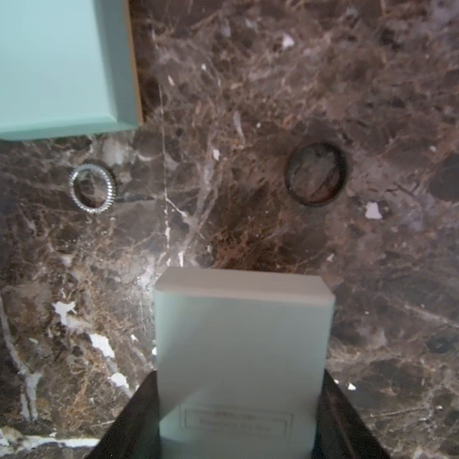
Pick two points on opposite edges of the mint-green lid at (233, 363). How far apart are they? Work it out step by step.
Actual size ≈ 5.0 cm
Edge pixels: (156, 363), (325, 363)
Size in pixels = 325 - 156 = 169 px
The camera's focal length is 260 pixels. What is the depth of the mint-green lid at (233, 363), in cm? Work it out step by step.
Depth = focal length × actual size / size in pixels = 260 × 5.0 / 169 = 7.7 cm
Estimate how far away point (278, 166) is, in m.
0.104
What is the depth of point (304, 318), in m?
0.072
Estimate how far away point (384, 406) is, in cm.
12.5
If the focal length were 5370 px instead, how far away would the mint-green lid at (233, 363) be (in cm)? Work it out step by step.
Depth = focal length × actual size / size in pixels = 5370 × 5.0 / 169 = 158.9 cm
